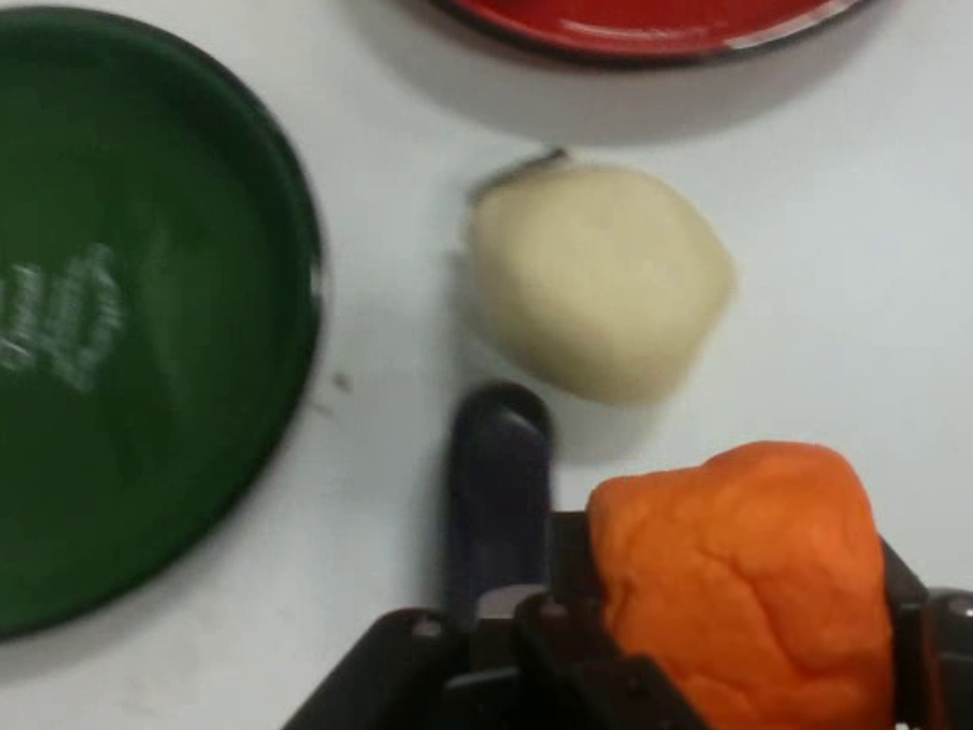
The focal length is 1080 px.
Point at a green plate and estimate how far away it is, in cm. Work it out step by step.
Position in the image: (137, 265)
Opposite edges: (136, 24), (136, 583)
Size in pixels = 583 - 24 = 559 px
Physical size ≈ 19.3 cm
Depth = focal length × physical size / size in pixels = 1080 × 19.3 / 559 = 37.3 cm
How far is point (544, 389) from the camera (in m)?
0.374
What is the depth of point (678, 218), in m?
0.326
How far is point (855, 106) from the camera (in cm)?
39.7
